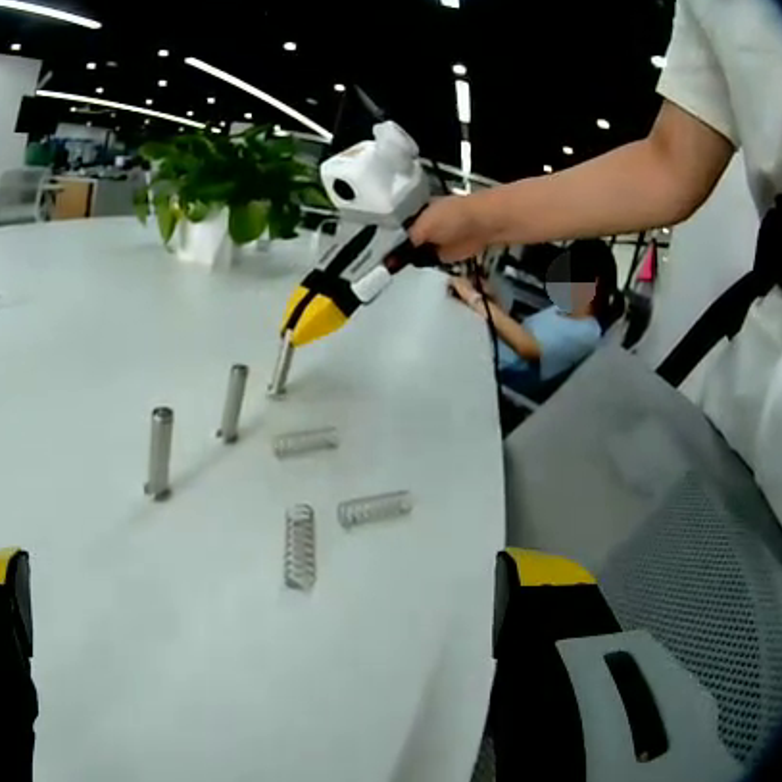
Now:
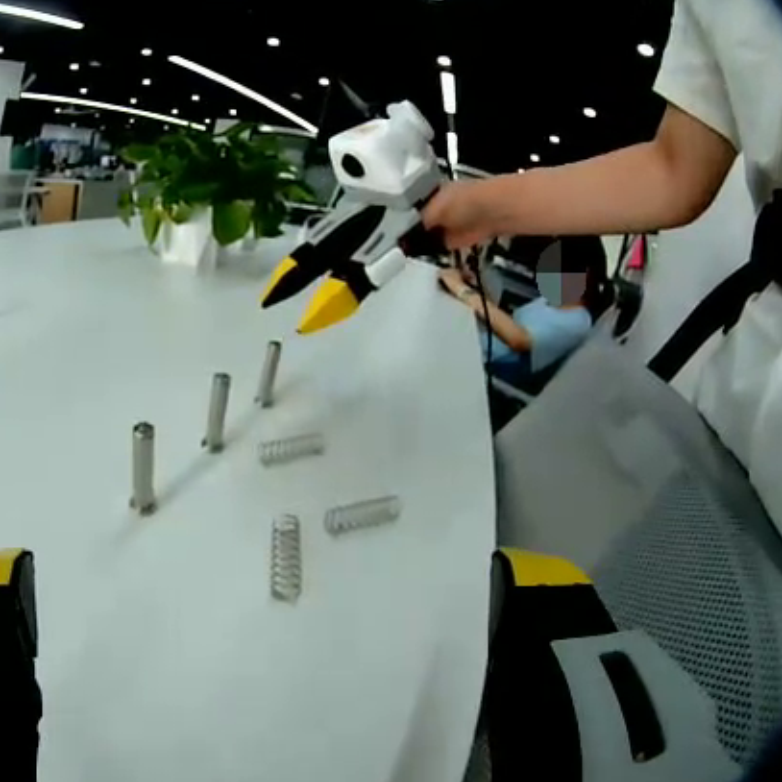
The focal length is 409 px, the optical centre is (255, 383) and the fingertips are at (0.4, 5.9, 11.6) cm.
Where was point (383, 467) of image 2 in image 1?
[394, 464]
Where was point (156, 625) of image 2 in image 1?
[167, 612]
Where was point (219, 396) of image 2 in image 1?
[236, 388]
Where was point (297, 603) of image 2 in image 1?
[310, 593]
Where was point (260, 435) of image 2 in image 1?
[275, 427]
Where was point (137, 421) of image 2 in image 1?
[156, 406]
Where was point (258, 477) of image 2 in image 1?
[272, 469]
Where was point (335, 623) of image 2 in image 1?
[346, 614]
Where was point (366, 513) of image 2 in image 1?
[378, 507]
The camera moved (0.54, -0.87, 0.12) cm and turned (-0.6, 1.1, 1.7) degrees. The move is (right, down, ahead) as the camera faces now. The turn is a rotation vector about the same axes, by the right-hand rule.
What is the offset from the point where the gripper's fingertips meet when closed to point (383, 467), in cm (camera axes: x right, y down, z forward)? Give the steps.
In image 1: (394, 464)
Lens distortion: small
Corrected for the turn = (394, 464) rotated by (0.6, -1.1, -1.7) degrees = (387, 455)
Parallax in y = 455 - 467 = -12 px
Pixels from centre = 455 - 383 = 72 px
Depth = (focal length * move down - pixels from centre * move ahead) / parallax = (409 * (-0.87) - 72 * 0.12) / (-12) = (-355.83 - 8.64) / (-12) = -364.47 / (-12) = 30.4 cm
Right of the camera: about 10.0 cm
Down from the camera: about 6.6 cm
Offset = (right, down, depth) - fingertips = (10.0, 6.6, 30.4) - (0.4, 5.9, 11.6) = (9.6, 0.7, 18.8) cm
Between the fingers? no
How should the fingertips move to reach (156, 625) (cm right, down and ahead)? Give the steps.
In image 1: (167, 612)
Lens distortion: too large to triangulate
Depth: about 16.4 cm
Right of the camera: about -4.7 cm
Down from the camera: about 11.4 cm
Offset = (right, down, depth) - fingertips = (-4.7, 11.4, 16.4) - (0.4, 5.9, 11.6) = (-5.1, 5.5, 4.8) cm
Between the fingers? no
